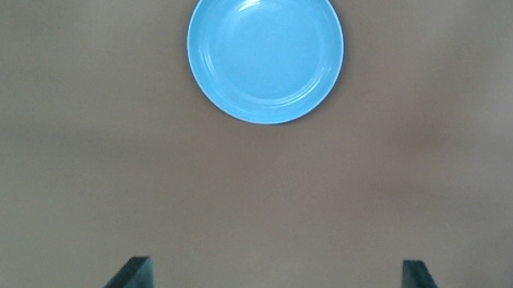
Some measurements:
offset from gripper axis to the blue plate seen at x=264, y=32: Left by 4.3 cm and up by 12.3 cm.
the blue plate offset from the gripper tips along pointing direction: 40.1 cm.
